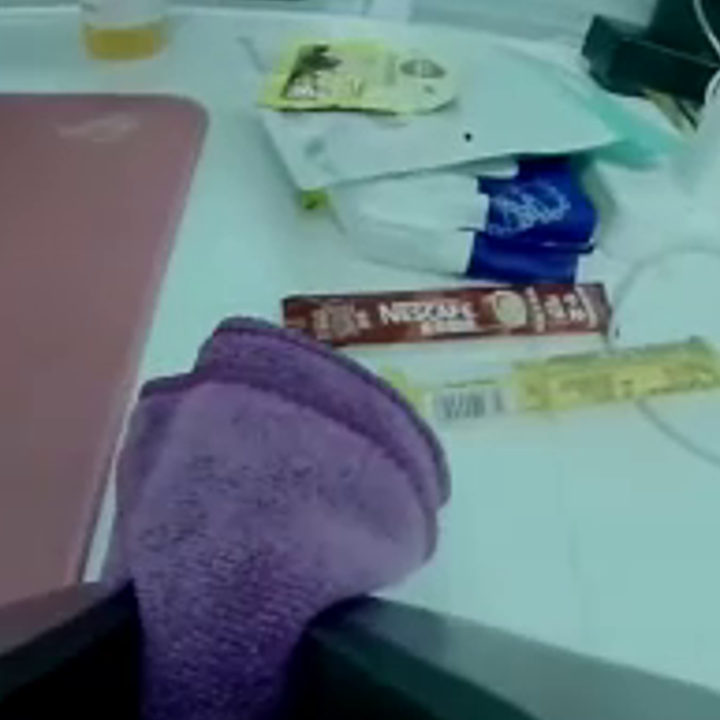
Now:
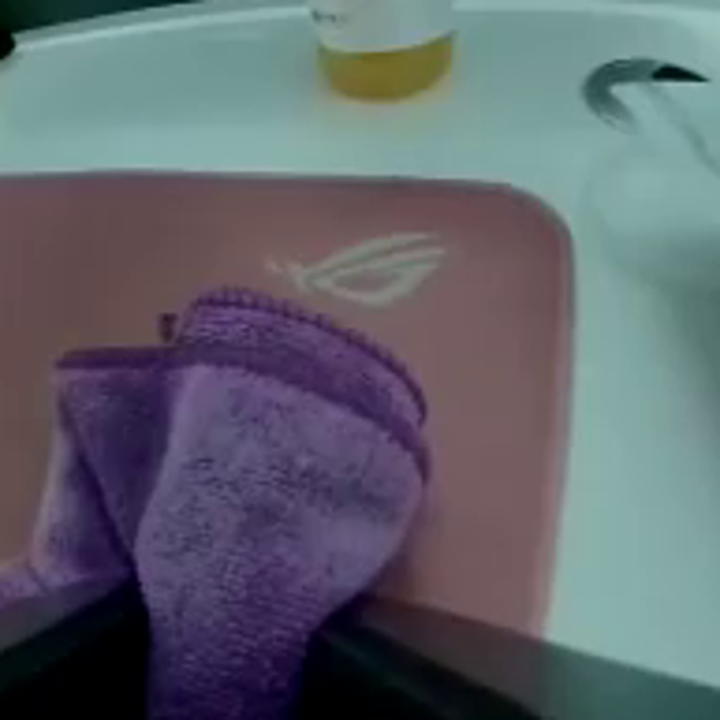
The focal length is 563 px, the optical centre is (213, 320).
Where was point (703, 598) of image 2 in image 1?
[243, 229]
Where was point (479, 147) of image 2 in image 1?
[166, 81]
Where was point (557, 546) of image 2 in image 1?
[175, 216]
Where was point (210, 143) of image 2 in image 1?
[8, 81]
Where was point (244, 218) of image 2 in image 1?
[29, 114]
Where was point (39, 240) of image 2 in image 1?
out of view
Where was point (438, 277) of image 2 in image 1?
[131, 133]
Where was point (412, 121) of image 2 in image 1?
[131, 70]
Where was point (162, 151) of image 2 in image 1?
out of view
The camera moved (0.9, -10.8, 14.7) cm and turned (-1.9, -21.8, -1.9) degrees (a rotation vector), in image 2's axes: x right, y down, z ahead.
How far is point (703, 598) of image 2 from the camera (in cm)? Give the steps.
Same point in image 1: (243, 229)
Lens distortion: too large to triangulate
Depth ≈ 8.9 cm
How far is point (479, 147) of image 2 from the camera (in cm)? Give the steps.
Same point in image 1: (166, 81)
Lens distortion: too large to triangulate
Depth ≈ 20.1 cm
